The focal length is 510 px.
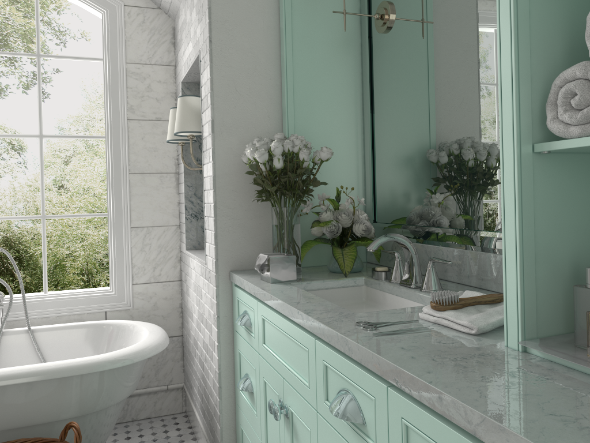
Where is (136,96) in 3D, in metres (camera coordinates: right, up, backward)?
(-1.08, 0.70, -3.47)

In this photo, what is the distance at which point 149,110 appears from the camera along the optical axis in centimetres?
350

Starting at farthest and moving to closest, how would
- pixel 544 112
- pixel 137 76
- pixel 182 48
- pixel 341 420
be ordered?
pixel 137 76 > pixel 182 48 > pixel 341 420 > pixel 544 112

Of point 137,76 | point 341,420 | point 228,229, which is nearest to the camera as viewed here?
point 341,420

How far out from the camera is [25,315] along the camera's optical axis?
3.01m

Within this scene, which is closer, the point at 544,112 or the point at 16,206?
the point at 544,112

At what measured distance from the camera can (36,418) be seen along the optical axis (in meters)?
2.34

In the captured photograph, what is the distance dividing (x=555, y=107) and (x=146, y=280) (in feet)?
9.78

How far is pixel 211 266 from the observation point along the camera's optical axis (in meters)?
2.52

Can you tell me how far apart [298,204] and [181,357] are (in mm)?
1820

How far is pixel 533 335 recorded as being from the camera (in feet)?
3.67

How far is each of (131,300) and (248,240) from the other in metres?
1.38

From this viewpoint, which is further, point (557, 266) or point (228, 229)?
point (228, 229)

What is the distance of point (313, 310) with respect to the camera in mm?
1579

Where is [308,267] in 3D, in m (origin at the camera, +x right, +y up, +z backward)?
(0.07, -0.33, -2.53)

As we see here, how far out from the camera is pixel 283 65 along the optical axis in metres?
2.52

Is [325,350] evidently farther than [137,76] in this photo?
No

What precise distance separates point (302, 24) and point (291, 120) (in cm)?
48

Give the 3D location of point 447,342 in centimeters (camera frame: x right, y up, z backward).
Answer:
(36, -33, -120)

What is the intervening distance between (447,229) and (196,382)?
6.12 feet

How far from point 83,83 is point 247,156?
678cm

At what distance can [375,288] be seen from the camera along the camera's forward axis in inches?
83.5

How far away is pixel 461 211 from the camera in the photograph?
1957 millimetres
